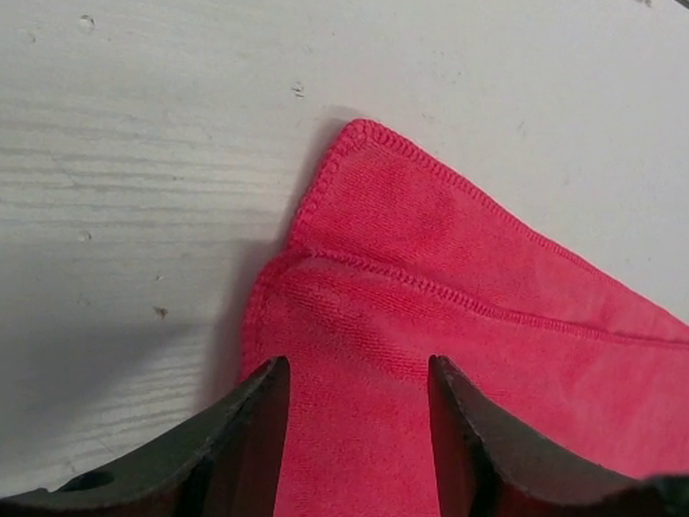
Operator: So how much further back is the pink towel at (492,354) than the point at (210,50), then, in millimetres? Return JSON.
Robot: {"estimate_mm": 94}
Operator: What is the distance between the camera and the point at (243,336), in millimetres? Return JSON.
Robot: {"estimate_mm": 175}
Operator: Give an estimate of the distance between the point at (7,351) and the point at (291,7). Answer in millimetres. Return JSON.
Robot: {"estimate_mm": 125}
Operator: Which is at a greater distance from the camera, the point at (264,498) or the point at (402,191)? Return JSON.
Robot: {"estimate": "point at (402,191)"}
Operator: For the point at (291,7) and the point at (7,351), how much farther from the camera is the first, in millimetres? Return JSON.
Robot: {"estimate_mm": 34}
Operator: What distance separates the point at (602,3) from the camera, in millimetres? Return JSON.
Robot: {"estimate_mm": 277}
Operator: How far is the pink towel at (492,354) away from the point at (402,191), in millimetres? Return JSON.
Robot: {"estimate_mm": 97}
